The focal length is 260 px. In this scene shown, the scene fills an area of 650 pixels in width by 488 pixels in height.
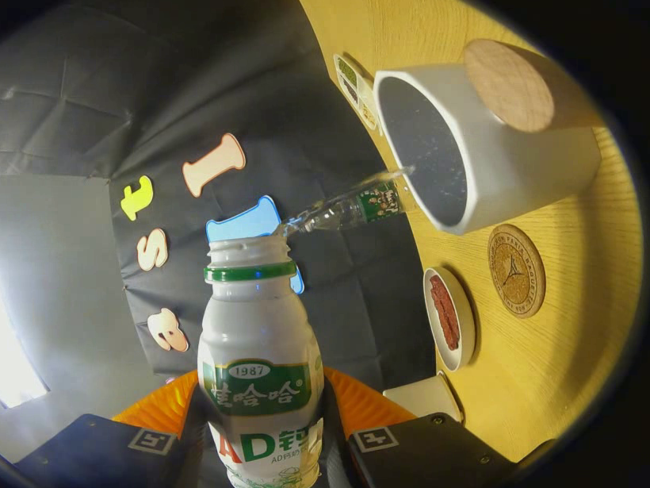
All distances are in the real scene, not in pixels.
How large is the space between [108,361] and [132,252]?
76.3cm

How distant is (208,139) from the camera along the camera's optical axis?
0.87 metres

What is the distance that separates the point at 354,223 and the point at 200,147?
0.85 metres

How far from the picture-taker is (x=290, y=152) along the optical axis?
2.598 ft

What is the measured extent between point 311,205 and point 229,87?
59.1 cm

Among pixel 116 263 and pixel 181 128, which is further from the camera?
pixel 116 263

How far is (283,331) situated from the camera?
90 millimetres

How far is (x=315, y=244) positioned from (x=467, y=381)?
57.0 cm

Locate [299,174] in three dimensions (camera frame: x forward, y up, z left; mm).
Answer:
(783, 247, 72)

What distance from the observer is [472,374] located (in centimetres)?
26.7

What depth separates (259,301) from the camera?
91mm

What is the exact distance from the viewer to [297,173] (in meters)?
0.78

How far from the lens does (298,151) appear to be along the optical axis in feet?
2.57

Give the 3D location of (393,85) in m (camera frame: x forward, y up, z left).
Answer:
(0.088, 0.077, -0.034)

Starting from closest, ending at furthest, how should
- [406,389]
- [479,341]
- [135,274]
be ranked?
[479,341], [406,389], [135,274]

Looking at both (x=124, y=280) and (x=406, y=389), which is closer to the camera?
(x=406, y=389)

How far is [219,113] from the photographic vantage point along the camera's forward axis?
0.81 meters

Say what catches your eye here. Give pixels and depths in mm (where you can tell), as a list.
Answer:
- wooden tabletop (545, 382)
- small grey-white plastic bottle (261, 366): 82 mm
- white cylindrical cup (515, 168)
- round cork coaster (516, 270)
